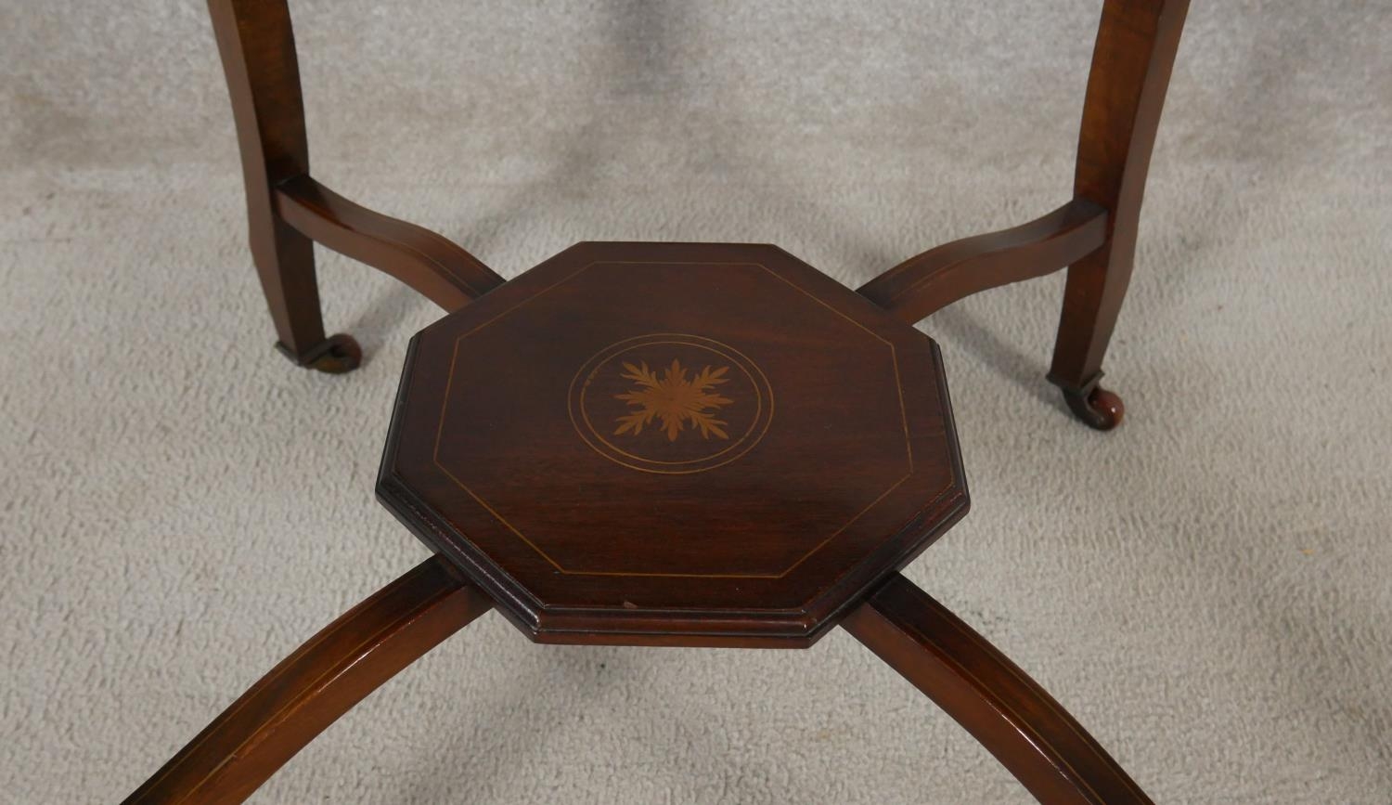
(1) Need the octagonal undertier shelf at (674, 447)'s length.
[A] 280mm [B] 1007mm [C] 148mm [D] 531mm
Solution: [A]
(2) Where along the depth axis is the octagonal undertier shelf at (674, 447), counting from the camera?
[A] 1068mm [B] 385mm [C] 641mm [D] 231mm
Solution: [A]
